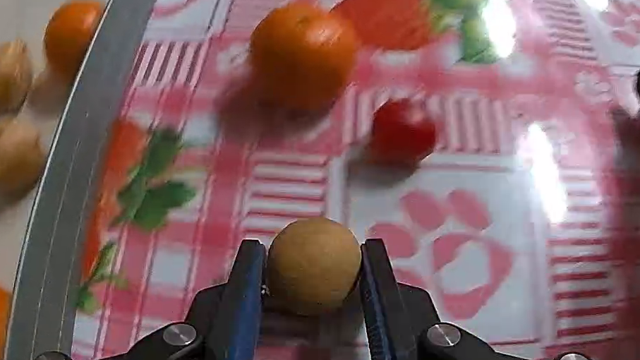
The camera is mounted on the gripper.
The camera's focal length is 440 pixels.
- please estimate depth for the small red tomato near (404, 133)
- roughly 5.5 in
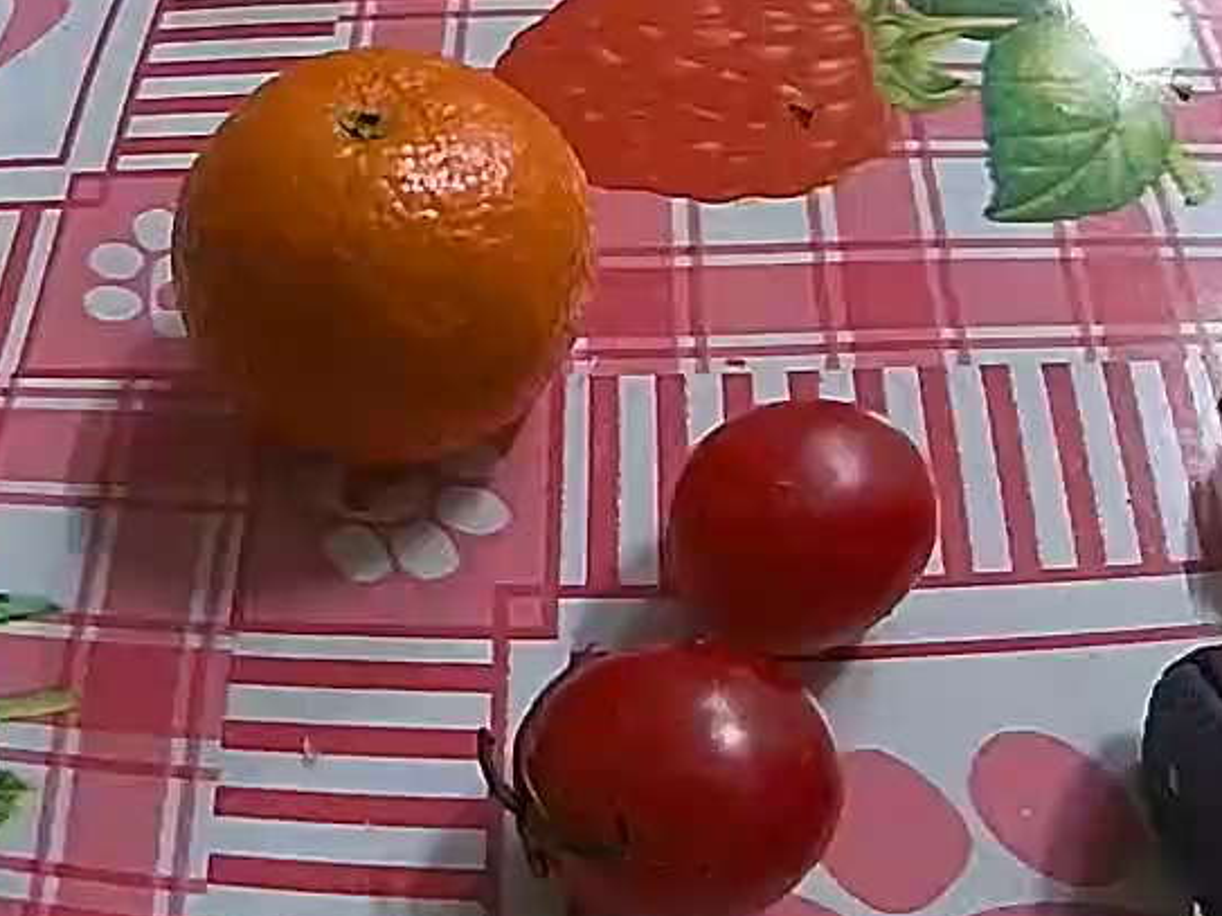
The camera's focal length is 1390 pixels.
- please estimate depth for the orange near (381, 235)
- roughly 4.5 in
